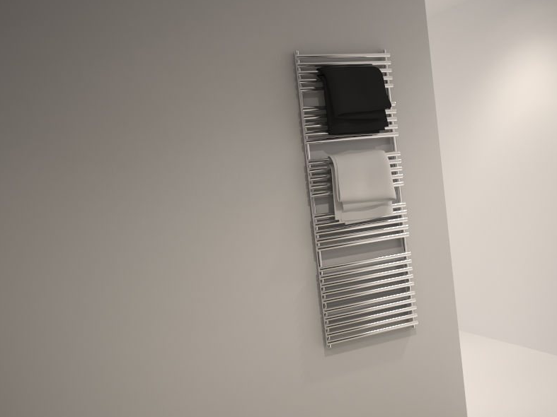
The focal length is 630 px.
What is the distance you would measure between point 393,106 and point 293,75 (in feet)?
1.71

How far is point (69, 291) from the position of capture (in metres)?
2.33

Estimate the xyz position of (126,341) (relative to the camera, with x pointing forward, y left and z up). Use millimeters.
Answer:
(2411, 580, -509)

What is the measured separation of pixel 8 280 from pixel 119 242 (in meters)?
0.40

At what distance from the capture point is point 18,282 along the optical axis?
2265mm

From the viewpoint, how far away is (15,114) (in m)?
2.26

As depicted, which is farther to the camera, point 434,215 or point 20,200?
point 434,215

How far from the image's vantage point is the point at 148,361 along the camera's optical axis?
2443mm

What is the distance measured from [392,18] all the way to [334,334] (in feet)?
4.81

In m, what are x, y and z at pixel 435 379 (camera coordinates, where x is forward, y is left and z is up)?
(2.97, -0.75, -0.82)

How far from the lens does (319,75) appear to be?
2.70 m

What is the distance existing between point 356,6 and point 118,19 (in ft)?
3.49

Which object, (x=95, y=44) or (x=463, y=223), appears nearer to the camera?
(x=95, y=44)

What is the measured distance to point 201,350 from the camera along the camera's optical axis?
252 centimetres

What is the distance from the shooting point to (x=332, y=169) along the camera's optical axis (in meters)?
2.70

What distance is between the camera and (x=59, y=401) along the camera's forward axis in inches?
91.2

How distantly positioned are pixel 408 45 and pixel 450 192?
2.28 m

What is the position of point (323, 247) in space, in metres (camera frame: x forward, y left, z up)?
(2.69, -0.19, -0.17)

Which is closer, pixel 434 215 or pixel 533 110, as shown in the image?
pixel 434 215

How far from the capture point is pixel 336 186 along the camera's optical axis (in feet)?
8.78

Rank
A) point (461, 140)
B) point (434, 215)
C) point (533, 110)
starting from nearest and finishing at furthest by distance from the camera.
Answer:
point (434, 215) < point (533, 110) < point (461, 140)

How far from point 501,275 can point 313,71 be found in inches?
103

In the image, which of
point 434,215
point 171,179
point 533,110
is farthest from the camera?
point 533,110
